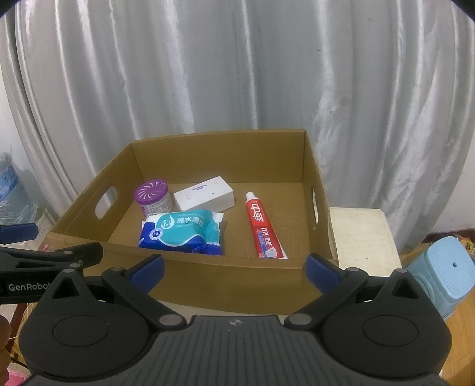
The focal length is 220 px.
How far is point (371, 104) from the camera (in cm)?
46.3
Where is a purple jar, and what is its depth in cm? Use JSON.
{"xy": [152, 196], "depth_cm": 37.5}
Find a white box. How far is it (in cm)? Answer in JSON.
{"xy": [213, 194], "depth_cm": 37.9}
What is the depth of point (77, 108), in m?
0.468
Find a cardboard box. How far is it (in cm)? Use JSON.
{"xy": [272, 164], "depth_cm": 44.0}
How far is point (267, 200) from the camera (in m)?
0.418
